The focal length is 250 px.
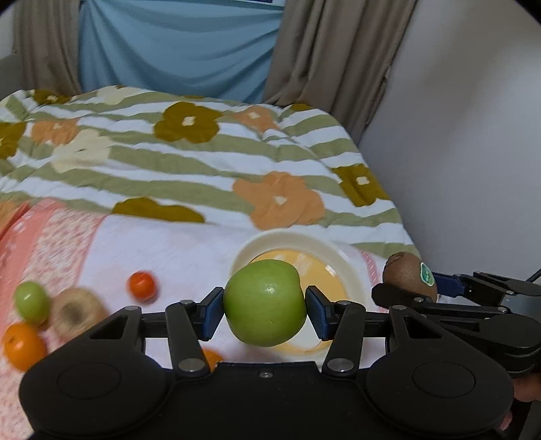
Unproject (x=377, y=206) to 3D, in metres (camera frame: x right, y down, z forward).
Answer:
(0.377, -0.101, 0.791)

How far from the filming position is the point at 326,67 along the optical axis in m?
0.98

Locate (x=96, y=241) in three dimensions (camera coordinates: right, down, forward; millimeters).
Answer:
(-252, 7, 314)

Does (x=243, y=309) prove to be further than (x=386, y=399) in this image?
Yes

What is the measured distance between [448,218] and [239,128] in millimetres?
860

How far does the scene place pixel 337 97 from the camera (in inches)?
46.87

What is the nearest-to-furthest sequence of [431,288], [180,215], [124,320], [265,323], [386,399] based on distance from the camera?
[386,399], [124,320], [265,323], [431,288], [180,215]

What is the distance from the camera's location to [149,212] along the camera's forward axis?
23.85 inches

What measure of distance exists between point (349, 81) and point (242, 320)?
139.7 centimetres

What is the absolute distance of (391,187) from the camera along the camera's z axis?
1130 mm

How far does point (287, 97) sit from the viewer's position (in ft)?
3.65

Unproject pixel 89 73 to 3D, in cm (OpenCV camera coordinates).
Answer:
(-104.9, -96.0, 97.7)

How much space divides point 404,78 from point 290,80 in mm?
592

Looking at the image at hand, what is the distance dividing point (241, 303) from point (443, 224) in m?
0.99

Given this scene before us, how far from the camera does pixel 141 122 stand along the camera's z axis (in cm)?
81.3

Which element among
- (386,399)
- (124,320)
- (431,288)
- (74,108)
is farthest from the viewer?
(74,108)

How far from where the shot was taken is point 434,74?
2.481 feet

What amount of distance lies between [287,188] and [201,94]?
0.94 meters

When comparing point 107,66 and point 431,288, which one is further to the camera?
point 107,66

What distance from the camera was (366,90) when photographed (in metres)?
1.15

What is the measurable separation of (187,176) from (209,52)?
916 millimetres

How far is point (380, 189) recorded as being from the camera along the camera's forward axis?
0.86m
